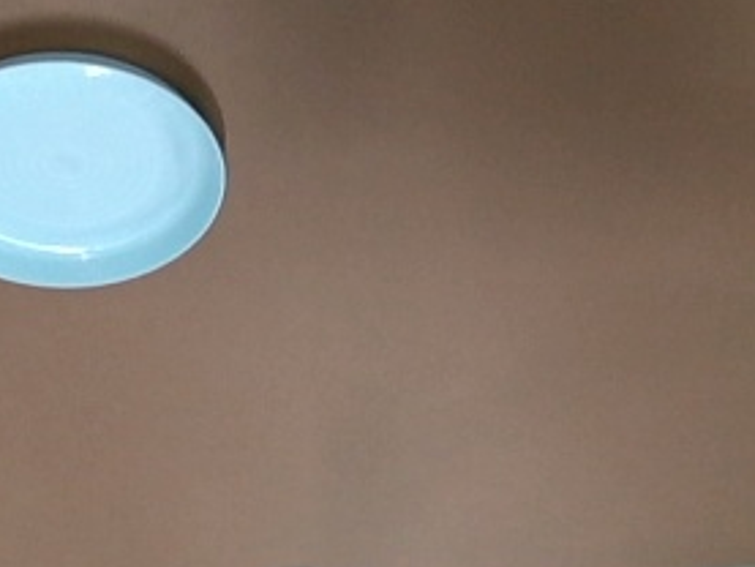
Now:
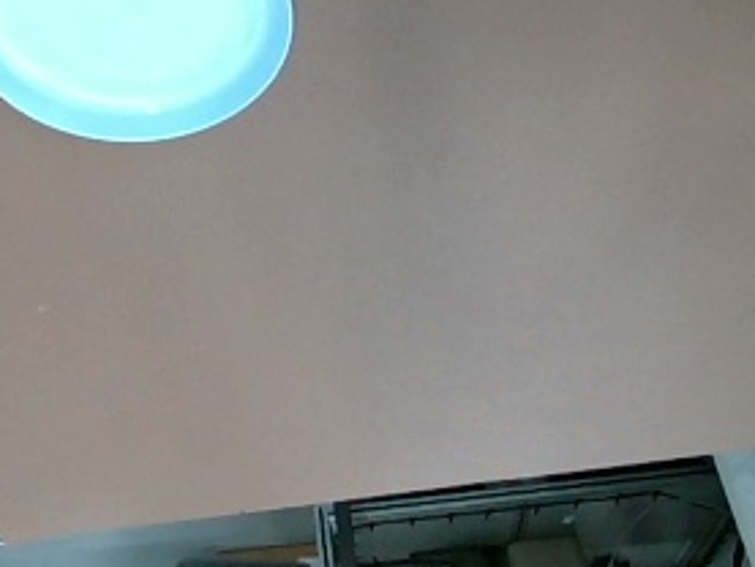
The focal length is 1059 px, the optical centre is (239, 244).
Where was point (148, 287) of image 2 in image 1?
[65, 422]
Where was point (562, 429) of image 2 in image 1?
[464, 560]
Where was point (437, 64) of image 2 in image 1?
[358, 222]
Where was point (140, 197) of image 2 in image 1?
[63, 337]
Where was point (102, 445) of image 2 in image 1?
out of view
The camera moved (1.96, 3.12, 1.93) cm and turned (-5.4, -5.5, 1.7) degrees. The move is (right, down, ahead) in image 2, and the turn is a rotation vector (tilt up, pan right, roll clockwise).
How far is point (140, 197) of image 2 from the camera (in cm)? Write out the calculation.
Match in image 1: (63, 337)
Lens distortion: small
Corrected for the turn = (63, 337) rotated by (5.4, 5.5, -1.7) degrees = (168, 240)
Shift in y = 240 − 197 = 43 px
Pixels from centre = 240 − 244 = -4 px
Depth = (focal length × move down − pixels from centre × move ahead) / shift = (1059 × 3.12 − (-4) × 1.93) / 43 = (3304.08 − (-7.72)) / 43 = 3311.8 / 43 = 77.0 cm
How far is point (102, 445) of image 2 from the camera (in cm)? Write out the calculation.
Match in image 1: out of view, so can't triangulate
Estimated depth ≈ 109.6 cm
